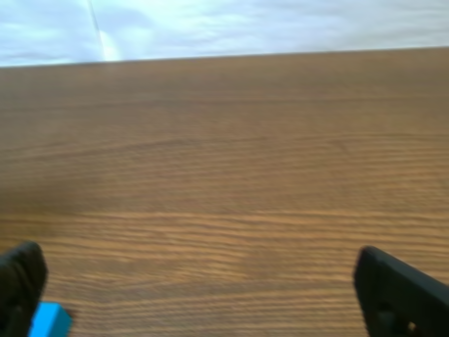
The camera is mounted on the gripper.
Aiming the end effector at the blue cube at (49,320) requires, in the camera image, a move down.
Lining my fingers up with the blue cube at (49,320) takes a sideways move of 4 inches left.
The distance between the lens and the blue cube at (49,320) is 9 inches.
